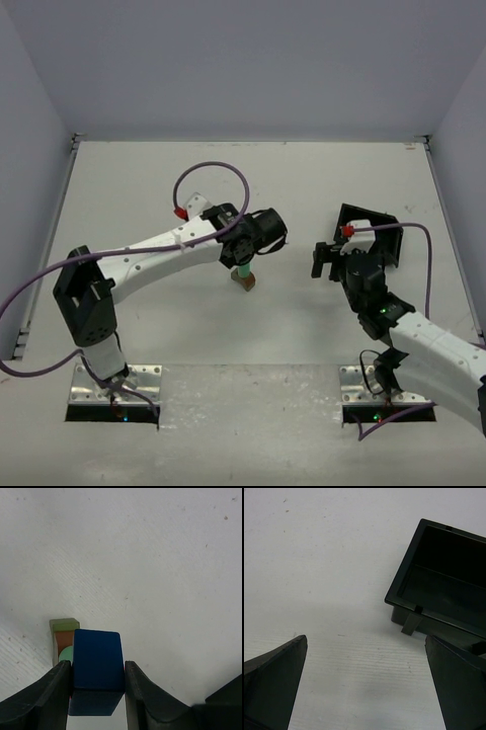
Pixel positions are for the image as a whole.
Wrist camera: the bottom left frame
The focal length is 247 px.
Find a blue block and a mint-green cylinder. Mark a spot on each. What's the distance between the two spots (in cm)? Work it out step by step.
Blue block: pixel (98, 661), depth ≈ 14.3 cm
Mint-green cylinder: pixel (66, 653), depth ≈ 24.1 cm
Gap across the image ≈ 3.5 cm
Depth gap = 24.1 − 14.3 = 9.8 cm
Total distance = √(gap across the image² + depth gap²) = √(3.5² + 9.8²) = 10.4 cm
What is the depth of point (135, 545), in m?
0.305
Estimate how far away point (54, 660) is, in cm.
28.0
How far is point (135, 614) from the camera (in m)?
0.327
